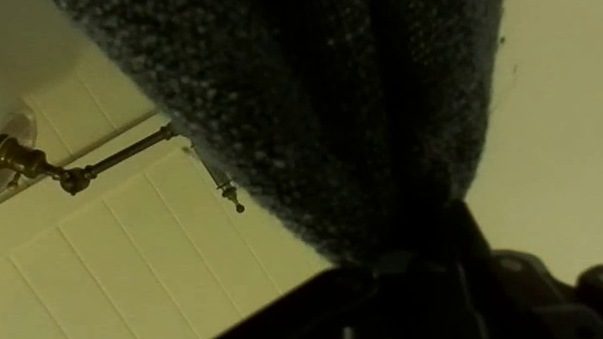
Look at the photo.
* **farther from camera (the blanket at pixel (294,42) vs the spot at (292,266)):** spot at (292,266)
* **3D distance between the blanket at pixel (294,42) and the spot at (371,197) (millimeters):** 42
* **distance to the spot at (136,194) minus distance to the spot at (330,45) (millimeters):** 922
* **the spot at (72,330) camera depth (millimeters):** 999
* **front-most of the spot at (51,60), the spot at (371,197):** spot at (371,197)
* **the spot at (440,103) distance from viewpoint (millimeters):** 142
* **real distance the spot at (72,330) to the spot at (292,266) (millimeters):** 389
